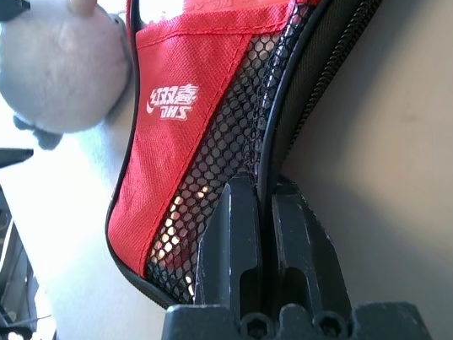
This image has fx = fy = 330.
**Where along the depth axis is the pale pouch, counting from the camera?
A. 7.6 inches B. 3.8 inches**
A. 7.6 inches

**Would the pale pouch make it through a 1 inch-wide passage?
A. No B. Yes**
A. No

